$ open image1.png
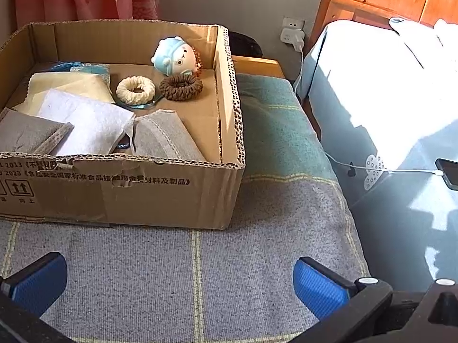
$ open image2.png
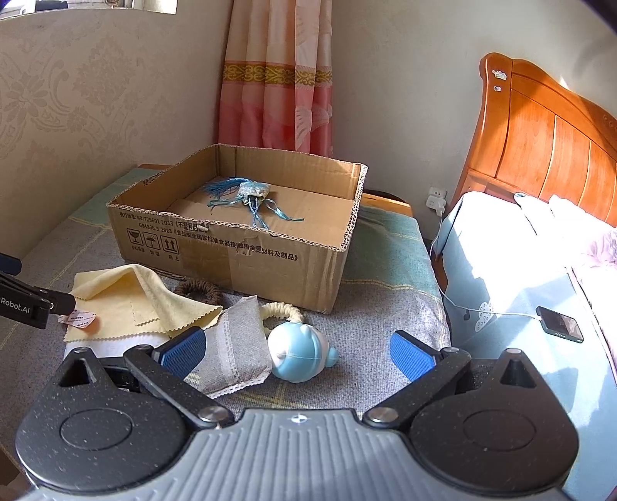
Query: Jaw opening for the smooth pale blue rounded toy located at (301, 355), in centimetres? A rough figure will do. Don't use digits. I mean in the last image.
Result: Four centimetres
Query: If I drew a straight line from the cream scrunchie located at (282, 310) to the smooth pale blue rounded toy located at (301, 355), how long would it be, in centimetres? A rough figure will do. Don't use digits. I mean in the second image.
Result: Seven centimetres
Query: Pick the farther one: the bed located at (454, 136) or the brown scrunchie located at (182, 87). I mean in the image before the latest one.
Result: The bed
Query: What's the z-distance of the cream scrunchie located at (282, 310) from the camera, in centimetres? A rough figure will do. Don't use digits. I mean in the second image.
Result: Twenty-six centimetres
